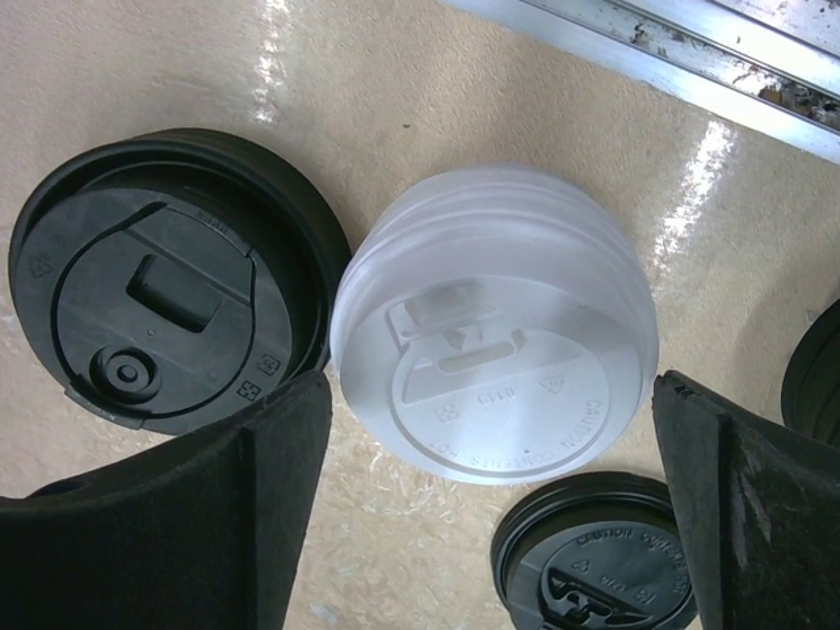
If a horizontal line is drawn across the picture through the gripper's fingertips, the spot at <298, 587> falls below it.
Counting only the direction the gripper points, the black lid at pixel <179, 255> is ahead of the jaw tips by 22 millimetres.
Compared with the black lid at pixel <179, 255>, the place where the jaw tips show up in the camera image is lower.
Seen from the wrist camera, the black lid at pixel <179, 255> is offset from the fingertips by 80 millimetres left.
